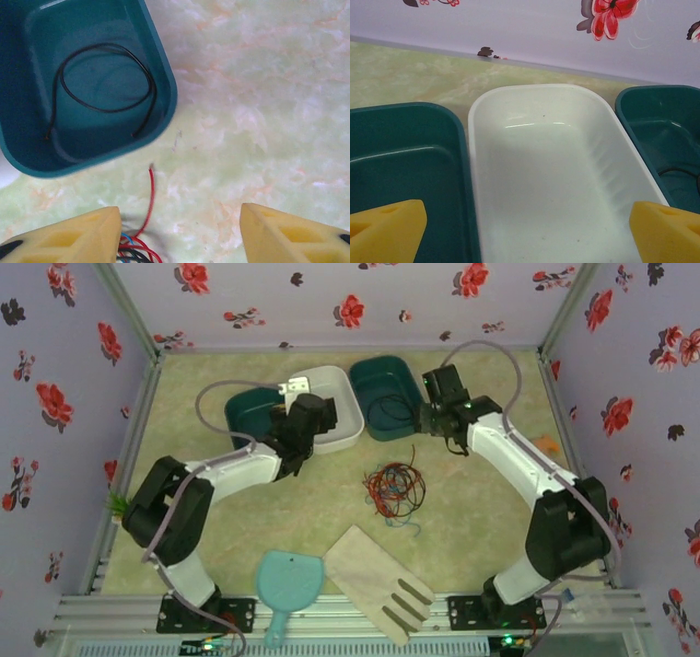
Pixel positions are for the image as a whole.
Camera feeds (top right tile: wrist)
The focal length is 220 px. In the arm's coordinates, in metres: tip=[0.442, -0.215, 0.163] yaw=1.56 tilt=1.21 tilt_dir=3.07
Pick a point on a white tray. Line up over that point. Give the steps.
White tray: pixel (541, 164)
Going straight down, the gripper lands at: (506, 256)
Offset right in the image ≈ 0.037 m
Offset up in the image ≈ 0.101 m
Image right, in the arm's axes = (cos(yaw), sin(yaw)) = (cos(1.56), sin(1.56)) = (0.011, 1.000)
Image up, in the arm's axes = (-sin(yaw), cos(yaw)) = (-1.000, 0.011)
Move = offset right × image right + offset up × image up = 0.037 × (0.011, 1.000) + 0.101 × (-1.000, 0.011) = (-0.101, 0.038) m
New position = tip + move = (0.442, -0.215) + (-0.101, 0.038) = (0.341, -0.177) m
Length of the move = √((-0.101)² + 0.038²) = 0.108 m
Lined up already (within 0.02 m)? 0.108 ≥ 0.02, so no
